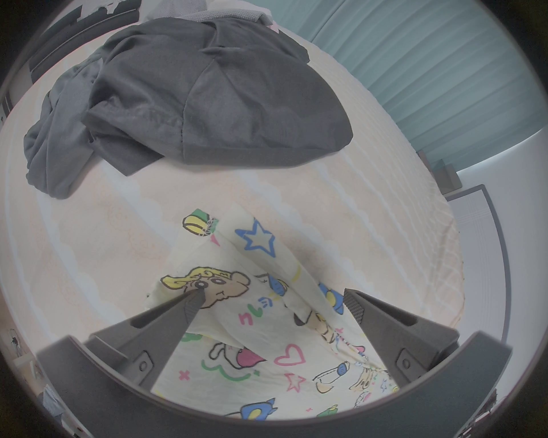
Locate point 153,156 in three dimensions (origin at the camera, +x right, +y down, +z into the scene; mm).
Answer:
(-97, -50, 94)

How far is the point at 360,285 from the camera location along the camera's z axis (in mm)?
151

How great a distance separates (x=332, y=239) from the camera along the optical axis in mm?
148

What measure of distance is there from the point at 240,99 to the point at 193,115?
0.04 m

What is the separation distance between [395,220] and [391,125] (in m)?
0.70

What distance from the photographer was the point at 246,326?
8.5cm

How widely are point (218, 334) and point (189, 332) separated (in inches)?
0.76

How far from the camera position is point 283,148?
128 millimetres

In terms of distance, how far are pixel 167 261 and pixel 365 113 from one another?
0.59m

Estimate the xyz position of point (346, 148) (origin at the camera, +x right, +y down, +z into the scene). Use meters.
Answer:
(0.120, -0.116, 0.216)

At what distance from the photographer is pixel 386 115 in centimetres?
60.8

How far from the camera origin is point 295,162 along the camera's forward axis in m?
0.15

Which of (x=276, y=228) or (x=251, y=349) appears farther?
(x=276, y=228)

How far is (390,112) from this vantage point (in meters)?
0.84

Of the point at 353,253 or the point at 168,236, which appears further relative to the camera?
the point at 353,253

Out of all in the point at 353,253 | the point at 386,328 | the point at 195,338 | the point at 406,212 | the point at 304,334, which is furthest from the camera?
the point at 406,212

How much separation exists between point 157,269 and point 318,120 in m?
0.21

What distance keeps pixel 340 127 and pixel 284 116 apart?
90 millimetres

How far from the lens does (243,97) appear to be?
10.3cm

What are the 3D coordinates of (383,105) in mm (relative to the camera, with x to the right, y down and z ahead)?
(896, -920, 836)

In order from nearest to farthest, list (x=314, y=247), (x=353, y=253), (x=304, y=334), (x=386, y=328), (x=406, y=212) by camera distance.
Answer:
1. (x=386, y=328)
2. (x=304, y=334)
3. (x=314, y=247)
4. (x=353, y=253)
5. (x=406, y=212)

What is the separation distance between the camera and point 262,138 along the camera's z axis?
0.11 metres

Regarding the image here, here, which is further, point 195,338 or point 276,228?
point 276,228
